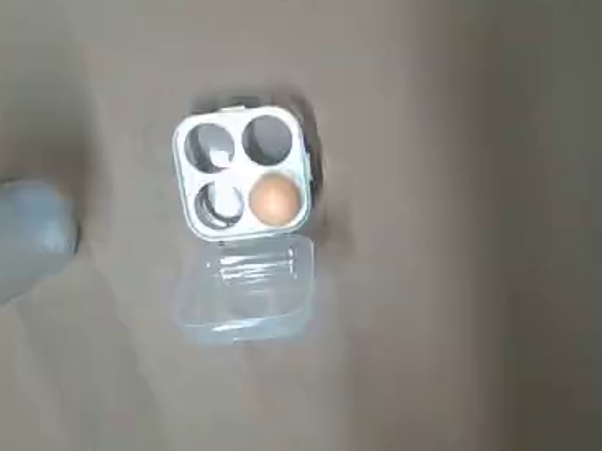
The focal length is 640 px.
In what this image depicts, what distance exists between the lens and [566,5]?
49.9cm

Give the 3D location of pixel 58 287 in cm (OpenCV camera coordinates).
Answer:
(-21.8, 5.7, 57.6)

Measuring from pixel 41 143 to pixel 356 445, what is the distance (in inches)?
15.35

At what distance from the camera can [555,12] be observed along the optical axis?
501mm

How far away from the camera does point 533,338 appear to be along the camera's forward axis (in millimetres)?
555

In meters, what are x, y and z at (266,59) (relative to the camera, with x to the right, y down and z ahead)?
(-0.027, -0.133, 0.523)

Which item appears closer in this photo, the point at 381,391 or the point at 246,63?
the point at 246,63

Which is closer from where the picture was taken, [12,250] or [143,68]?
[12,250]

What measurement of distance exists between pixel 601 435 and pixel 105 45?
556 millimetres

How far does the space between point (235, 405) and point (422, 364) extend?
0.582 ft

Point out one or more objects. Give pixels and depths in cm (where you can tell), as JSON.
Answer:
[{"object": "spare egg", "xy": [273, 199], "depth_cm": 49.2}, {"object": "clear plastic egg box", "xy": [243, 161]}]

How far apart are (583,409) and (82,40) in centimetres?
54.1

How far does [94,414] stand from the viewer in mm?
599

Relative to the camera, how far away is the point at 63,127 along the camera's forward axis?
1.791 feet

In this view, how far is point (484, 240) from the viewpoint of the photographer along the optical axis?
1.775ft

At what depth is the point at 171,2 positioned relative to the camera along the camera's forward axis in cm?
51.9

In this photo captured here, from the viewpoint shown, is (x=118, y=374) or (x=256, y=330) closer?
(x=256, y=330)

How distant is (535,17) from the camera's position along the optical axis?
19.79 inches
